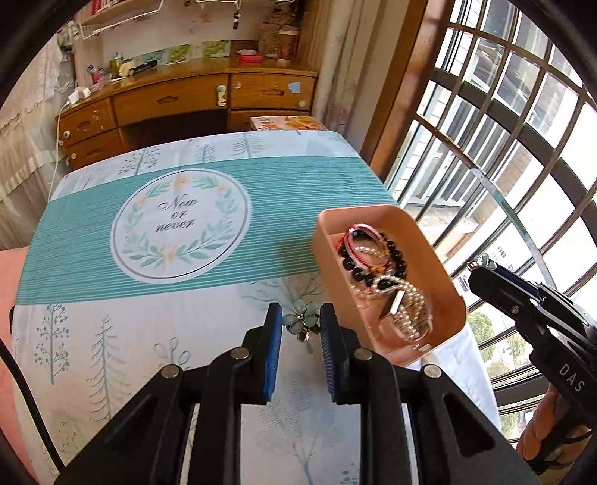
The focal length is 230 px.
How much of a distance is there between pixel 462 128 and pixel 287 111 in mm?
666

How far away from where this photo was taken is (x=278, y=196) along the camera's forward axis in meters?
0.315

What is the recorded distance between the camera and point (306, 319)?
12.7 centimetres

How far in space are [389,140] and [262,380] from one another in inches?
33.48

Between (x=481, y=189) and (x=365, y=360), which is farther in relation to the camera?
(x=481, y=189)

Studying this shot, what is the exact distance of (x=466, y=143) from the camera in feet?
1.467

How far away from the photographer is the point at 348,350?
0.083 m

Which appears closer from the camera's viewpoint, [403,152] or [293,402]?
[293,402]

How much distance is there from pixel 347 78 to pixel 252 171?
70.3cm

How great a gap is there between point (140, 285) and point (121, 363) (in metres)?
0.089

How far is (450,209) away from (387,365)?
1.879 m

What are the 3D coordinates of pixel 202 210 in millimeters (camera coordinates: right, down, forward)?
(-125, -55, 281)

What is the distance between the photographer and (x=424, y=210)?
665mm

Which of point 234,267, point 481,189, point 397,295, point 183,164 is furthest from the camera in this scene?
point 481,189

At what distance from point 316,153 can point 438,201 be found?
129.8cm

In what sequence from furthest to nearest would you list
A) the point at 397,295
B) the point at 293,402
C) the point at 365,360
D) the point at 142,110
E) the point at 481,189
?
the point at 142,110 → the point at 481,189 → the point at 397,295 → the point at 293,402 → the point at 365,360

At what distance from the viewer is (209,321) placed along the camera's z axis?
20.2 cm

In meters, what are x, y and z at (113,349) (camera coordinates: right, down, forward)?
(-0.187, 0.098, 0.162)

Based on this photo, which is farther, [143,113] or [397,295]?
[143,113]

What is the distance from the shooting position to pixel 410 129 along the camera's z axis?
25.60 inches

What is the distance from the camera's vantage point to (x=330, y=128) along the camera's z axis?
0.896 metres

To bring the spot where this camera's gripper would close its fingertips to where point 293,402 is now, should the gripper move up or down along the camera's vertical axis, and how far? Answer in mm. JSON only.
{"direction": "down", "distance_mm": 96}

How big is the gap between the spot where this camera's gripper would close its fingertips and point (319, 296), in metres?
0.109

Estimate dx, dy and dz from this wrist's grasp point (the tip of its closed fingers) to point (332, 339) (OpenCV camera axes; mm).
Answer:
(15, 1, -41)

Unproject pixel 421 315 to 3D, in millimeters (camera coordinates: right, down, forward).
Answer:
(140, 71, 226)

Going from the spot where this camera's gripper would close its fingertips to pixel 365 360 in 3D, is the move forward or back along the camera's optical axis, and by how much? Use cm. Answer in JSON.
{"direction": "back", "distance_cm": 5.6}

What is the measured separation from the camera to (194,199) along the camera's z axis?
0.291 m
